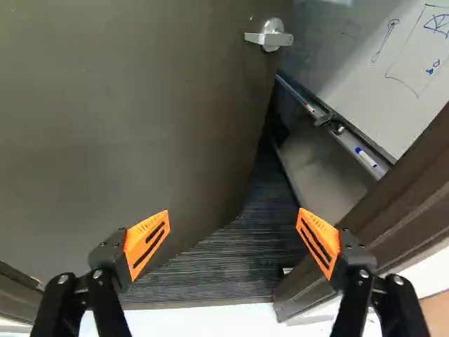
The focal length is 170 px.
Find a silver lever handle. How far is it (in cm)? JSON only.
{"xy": [271, 38], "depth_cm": 44.9}
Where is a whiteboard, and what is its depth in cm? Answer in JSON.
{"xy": [372, 56], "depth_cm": 69.8}
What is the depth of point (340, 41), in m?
0.869
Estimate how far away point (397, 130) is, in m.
0.609
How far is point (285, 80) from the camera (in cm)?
153.9
